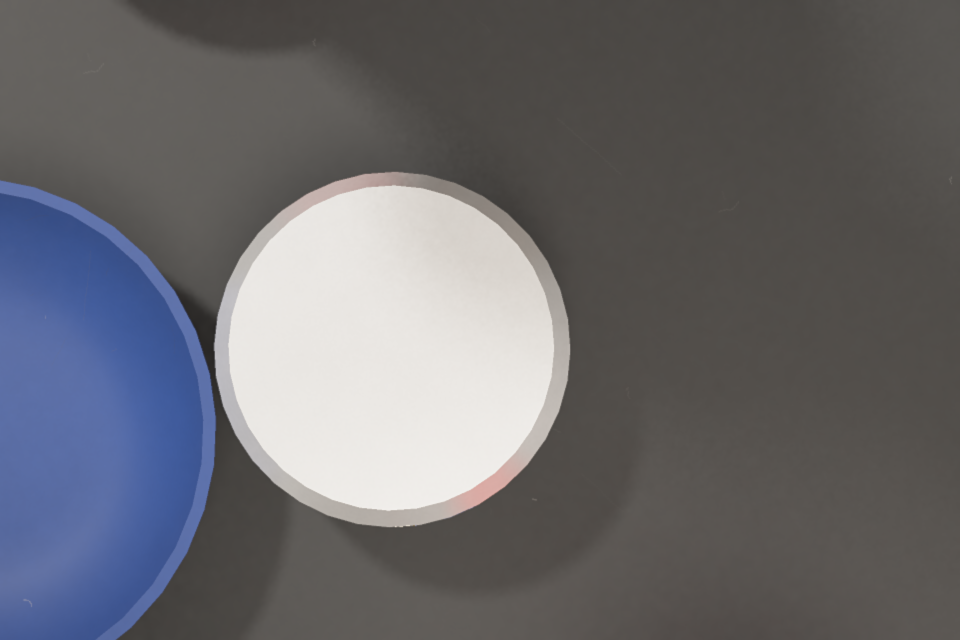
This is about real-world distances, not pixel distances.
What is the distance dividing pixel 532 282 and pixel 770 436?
0.261 feet

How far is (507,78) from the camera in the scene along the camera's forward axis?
1.392 ft

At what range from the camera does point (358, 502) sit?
1.246ft

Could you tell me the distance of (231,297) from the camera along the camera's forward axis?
38.6 cm

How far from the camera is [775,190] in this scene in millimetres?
421

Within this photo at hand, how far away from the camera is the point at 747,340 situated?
0.418 metres

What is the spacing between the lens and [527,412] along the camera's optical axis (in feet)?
1.251

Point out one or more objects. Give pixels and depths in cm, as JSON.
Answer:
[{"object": "can", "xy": [392, 349], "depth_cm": 38.3}]

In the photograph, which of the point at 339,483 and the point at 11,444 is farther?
the point at 11,444

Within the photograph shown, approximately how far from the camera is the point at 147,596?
1.270 ft

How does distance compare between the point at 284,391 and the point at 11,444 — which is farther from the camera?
the point at 11,444

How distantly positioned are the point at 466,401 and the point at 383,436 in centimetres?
2.1

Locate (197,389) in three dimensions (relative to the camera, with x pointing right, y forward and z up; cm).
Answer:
(-6.8, 39.2, -1.7)

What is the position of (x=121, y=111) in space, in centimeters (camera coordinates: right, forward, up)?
(-9.4, 42.4, 5.5)

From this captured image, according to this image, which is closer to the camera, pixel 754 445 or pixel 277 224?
pixel 277 224

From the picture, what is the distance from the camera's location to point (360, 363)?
0.383 meters

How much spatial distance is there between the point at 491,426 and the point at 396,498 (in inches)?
1.10

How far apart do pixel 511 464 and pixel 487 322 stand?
34mm
